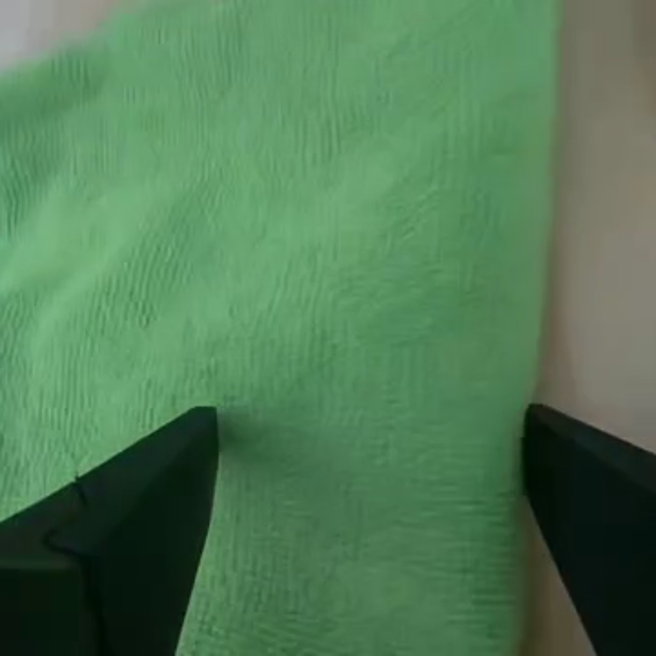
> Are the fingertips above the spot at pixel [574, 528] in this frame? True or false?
true
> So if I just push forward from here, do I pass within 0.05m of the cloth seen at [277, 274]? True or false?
true
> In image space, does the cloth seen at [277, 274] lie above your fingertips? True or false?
true
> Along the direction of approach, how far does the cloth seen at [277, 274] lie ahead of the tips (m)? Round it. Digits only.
0.03
